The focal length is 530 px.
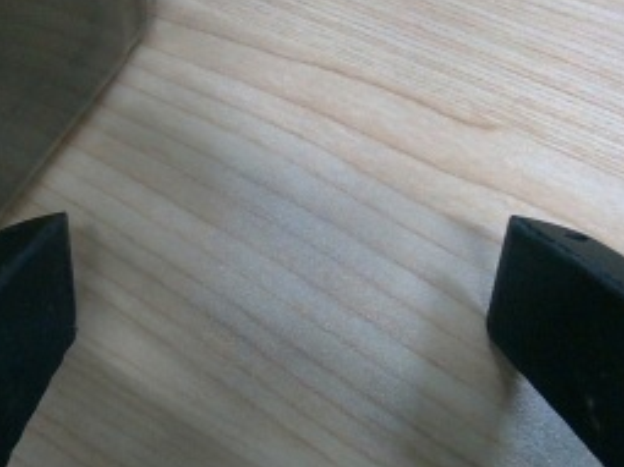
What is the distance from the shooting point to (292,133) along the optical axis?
12.3 cm

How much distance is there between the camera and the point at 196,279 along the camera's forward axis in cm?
10.4

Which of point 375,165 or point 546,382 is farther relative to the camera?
point 375,165

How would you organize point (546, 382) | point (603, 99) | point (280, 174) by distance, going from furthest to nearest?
point (603, 99) → point (280, 174) → point (546, 382)

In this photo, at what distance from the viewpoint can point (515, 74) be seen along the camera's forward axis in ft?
0.456

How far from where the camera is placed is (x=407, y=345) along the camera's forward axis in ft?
0.341

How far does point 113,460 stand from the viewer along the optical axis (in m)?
0.087

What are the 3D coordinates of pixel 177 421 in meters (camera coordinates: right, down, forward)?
(-0.024, 0.033, 0.092)

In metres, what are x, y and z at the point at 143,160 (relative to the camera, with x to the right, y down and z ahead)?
(-0.038, -0.016, 0.114)

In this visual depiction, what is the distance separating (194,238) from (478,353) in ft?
0.193

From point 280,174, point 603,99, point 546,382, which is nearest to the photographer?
point 546,382

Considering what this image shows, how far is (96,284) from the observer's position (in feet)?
0.329

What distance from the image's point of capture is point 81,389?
9.1cm

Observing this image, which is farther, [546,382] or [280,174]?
[280,174]

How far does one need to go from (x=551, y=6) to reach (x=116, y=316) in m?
0.139

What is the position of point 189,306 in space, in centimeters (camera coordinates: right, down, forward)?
(-2.4, 1.4, 10.1)

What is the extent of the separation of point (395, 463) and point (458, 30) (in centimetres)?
10.7

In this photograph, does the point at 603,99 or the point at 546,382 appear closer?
the point at 546,382

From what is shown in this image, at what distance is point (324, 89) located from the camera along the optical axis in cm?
13.0

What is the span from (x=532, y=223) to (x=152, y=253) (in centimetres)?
6.8

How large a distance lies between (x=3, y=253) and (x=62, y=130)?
0.052 metres

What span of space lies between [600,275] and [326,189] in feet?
0.184

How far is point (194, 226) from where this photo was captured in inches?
4.28
